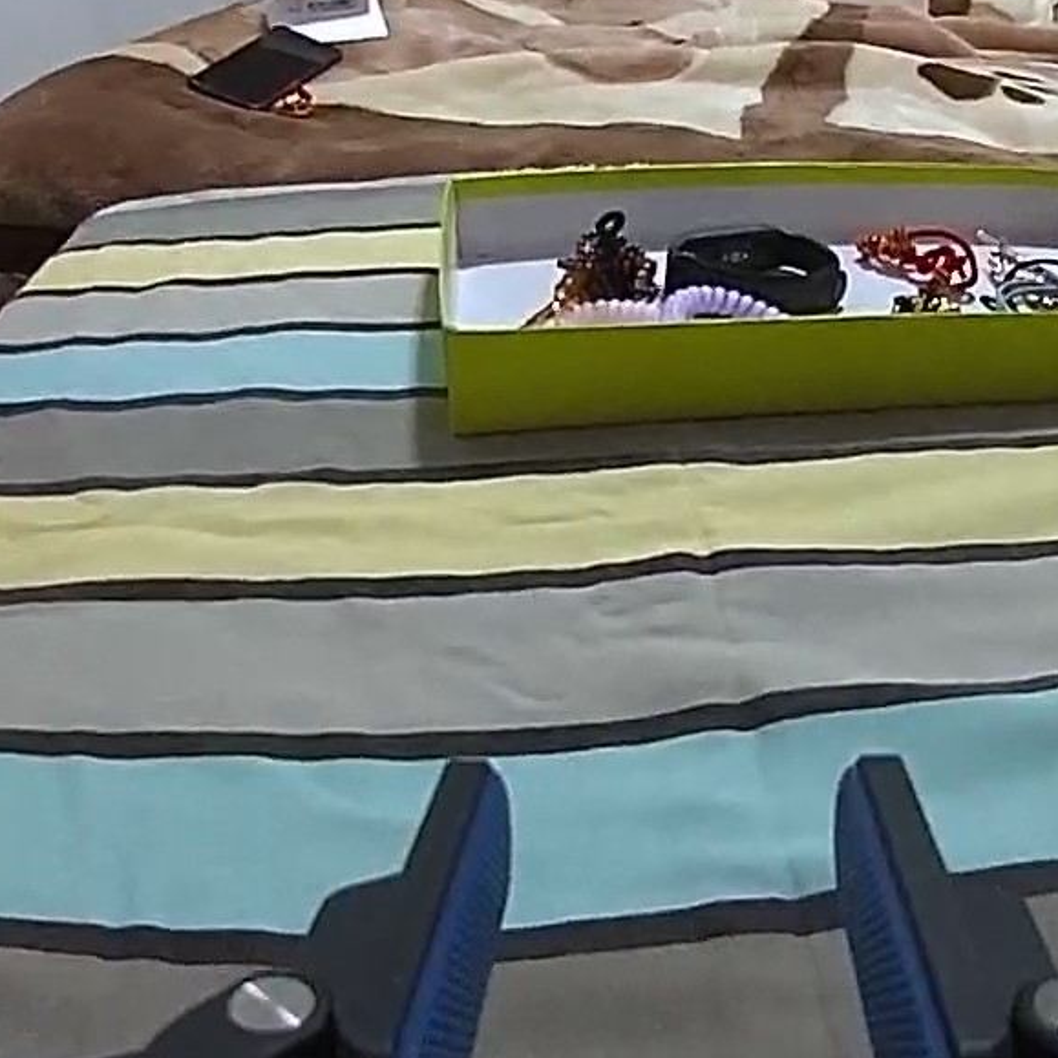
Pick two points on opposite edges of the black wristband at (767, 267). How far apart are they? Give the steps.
True size ≈ 6.6 cm
Endpoints: (671, 248), (844, 284)
Apparent size = sqrt((844 - 671)^2 + (284 - 248)^2) = 177 px
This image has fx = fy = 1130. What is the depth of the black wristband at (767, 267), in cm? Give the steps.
Depth = focal length * true size / apparent size = 1130 * 6.6 / 177 = 42.1 cm
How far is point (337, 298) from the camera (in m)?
0.410
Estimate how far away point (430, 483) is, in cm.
30.5
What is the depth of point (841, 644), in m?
0.250
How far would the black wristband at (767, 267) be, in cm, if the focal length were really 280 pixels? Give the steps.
Depth = focal length * true size / apparent size = 280 * 6.6 / 177 = 10.4 cm
